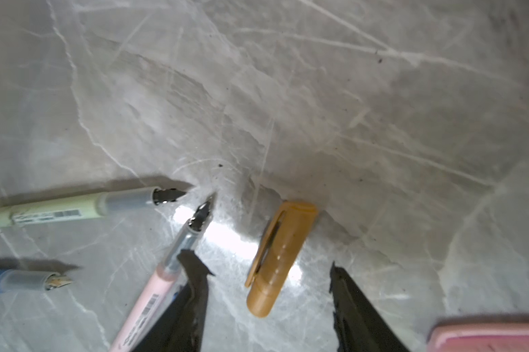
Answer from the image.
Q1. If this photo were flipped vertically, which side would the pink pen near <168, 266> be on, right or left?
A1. left

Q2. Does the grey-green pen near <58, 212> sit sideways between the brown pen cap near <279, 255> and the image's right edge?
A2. no

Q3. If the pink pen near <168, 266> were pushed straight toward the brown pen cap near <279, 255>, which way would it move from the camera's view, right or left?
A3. right

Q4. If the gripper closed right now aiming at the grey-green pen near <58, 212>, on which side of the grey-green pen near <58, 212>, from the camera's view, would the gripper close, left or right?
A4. right

